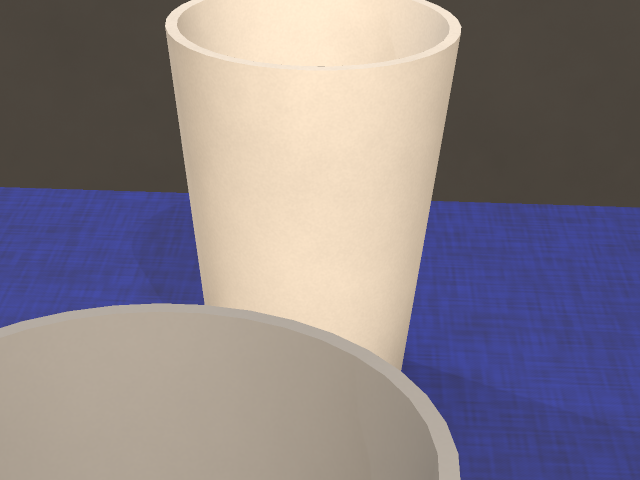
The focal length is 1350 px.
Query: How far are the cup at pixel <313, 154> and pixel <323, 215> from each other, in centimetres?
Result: about 1.8 cm
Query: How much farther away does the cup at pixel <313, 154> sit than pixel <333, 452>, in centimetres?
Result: about 10.1 cm
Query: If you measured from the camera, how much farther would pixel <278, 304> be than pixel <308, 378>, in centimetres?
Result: about 12.5 cm
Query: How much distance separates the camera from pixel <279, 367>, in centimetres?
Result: about 23.1 cm
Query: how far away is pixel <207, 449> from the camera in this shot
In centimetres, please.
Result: about 24.0 cm
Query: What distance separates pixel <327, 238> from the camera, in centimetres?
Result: about 34.1 cm
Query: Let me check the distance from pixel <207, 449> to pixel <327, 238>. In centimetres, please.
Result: about 11.0 cm
